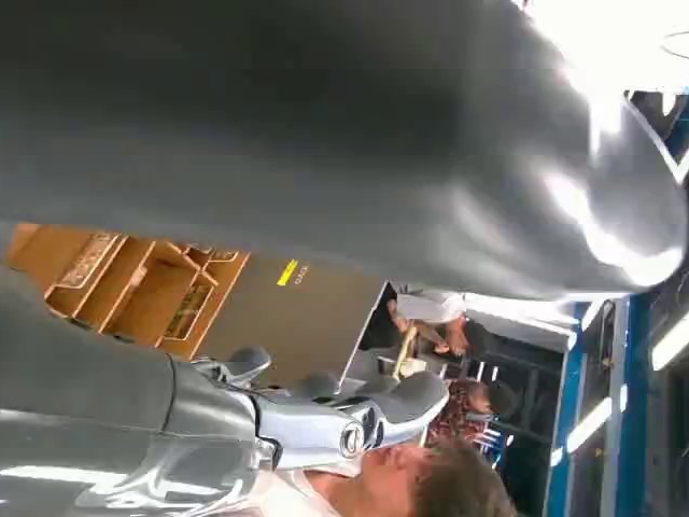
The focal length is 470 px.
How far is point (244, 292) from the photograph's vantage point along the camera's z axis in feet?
2.106

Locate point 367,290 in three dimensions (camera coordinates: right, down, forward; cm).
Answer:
(2.8, 4.0, 58.6)

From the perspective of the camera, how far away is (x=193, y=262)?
0.424 m

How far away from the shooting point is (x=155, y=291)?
16.81 inches

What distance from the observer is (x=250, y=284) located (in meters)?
0.651

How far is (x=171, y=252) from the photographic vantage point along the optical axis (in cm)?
42.0

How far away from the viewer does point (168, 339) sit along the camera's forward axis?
399 millimetres

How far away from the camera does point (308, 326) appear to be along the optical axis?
0.571 metres

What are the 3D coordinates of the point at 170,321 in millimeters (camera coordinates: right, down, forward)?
(-155, 56, 405)

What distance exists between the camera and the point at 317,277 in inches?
24.62

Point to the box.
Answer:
[132,284]
